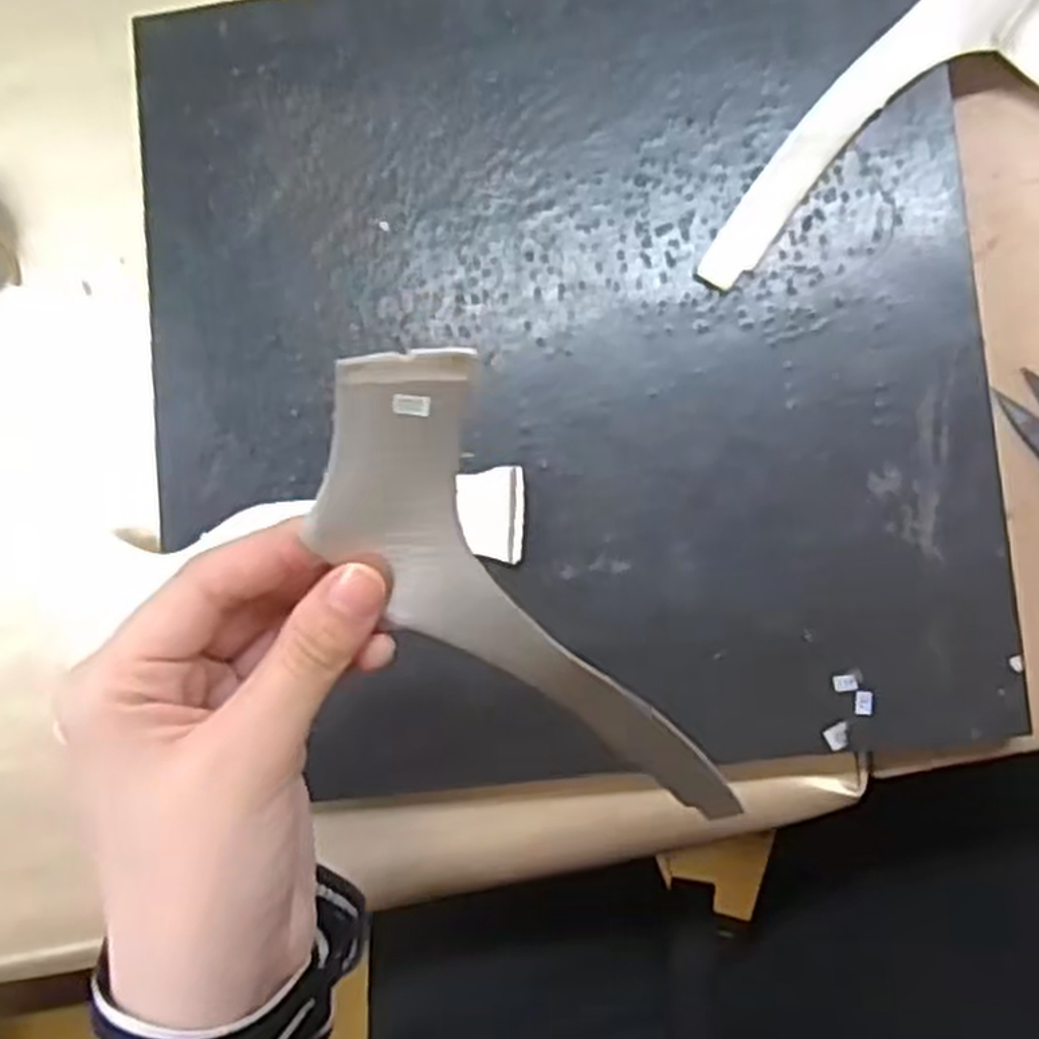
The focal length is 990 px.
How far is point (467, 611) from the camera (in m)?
0.255
